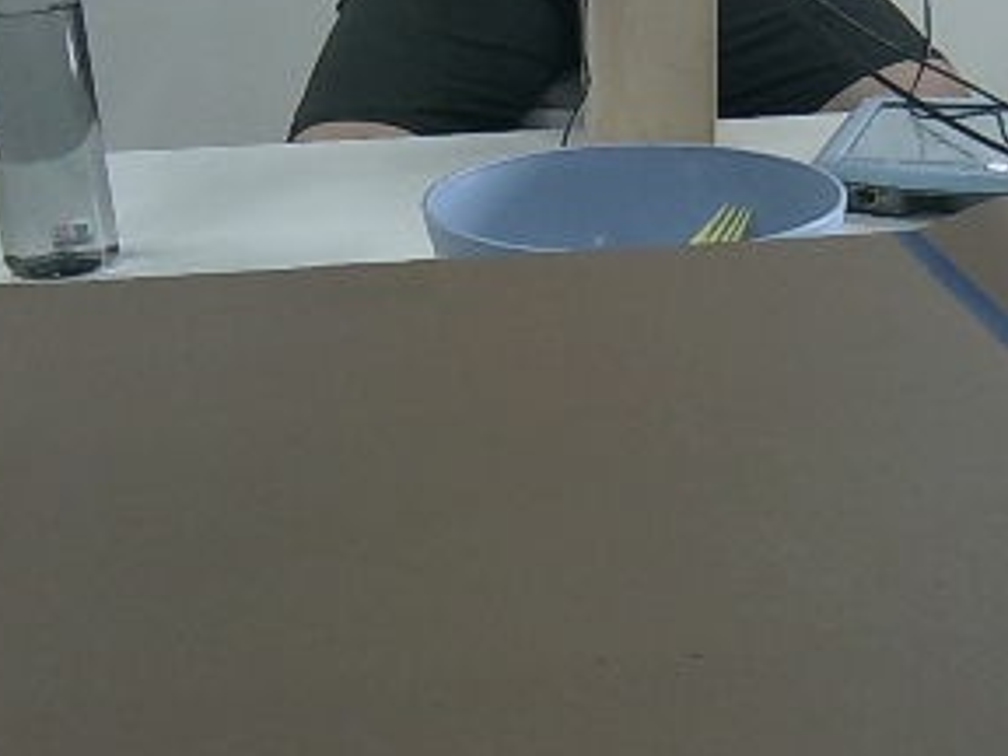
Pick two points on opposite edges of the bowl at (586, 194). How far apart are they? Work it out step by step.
Physical size ≈ 19.7 cm
Edges: (424, 207), (840, 184)
Apparent size = sqrt((840 - 424)^2 + (207 - 184)^2) = 417 px
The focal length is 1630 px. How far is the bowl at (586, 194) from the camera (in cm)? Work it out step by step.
Depth = focal length * physical size / apparent size = 1630 * 19.7 / 417 = 77.0 cm
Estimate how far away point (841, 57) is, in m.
1.507
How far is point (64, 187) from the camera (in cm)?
96.2
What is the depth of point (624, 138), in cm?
123.2
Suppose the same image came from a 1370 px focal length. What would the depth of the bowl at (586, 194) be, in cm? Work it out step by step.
Depth = focal length * physical size / apparent size = 1370 * 19.7 / 417 = 64.7 cm
